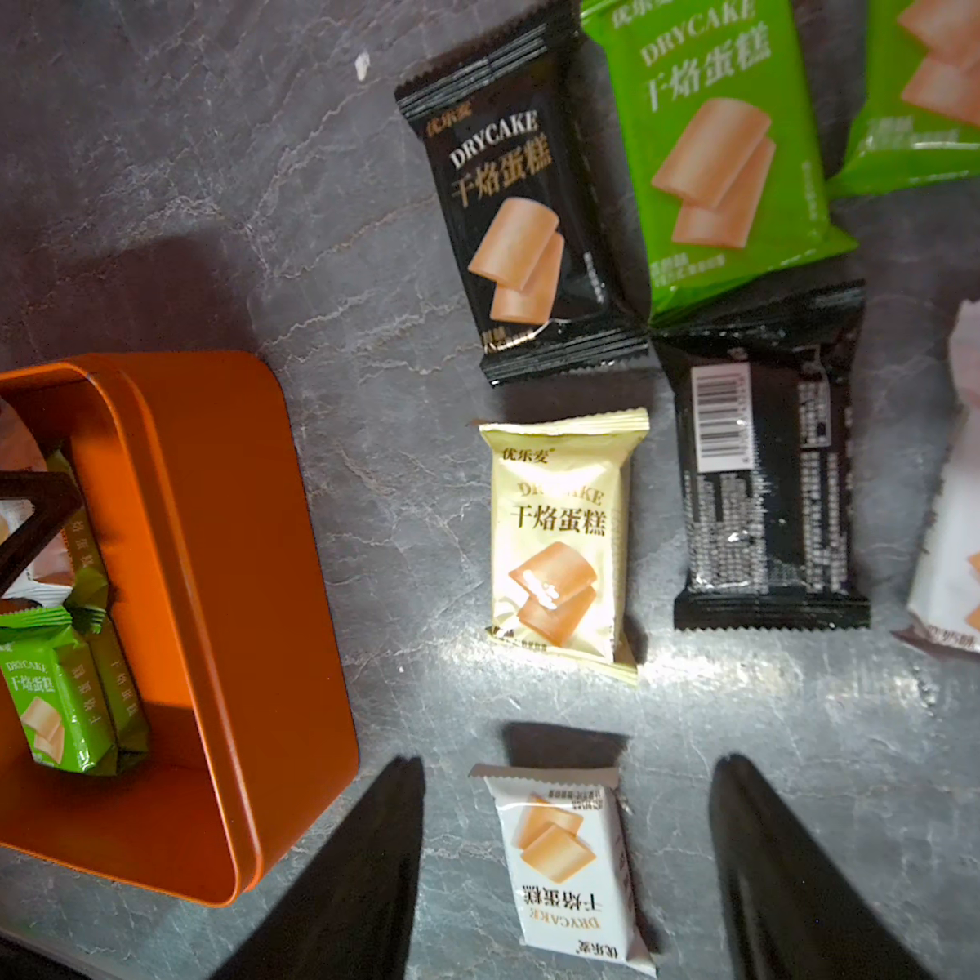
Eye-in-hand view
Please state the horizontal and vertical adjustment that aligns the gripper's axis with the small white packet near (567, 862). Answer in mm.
right by 1 mm, down by 115 mm
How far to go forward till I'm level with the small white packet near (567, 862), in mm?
approx. 57 mm
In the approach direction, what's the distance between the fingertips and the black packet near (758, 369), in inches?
approx. 3.1 in
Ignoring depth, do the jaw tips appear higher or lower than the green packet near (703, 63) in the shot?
lower
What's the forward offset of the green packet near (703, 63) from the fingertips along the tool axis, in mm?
approx. 98 mm
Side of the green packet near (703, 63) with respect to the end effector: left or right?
right
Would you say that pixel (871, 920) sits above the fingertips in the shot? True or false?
false
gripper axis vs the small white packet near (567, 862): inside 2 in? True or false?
false
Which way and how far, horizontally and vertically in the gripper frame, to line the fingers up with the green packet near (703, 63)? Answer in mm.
right by 33 mm, up by 112 mm
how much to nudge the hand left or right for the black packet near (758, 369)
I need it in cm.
right by 5.0 cm
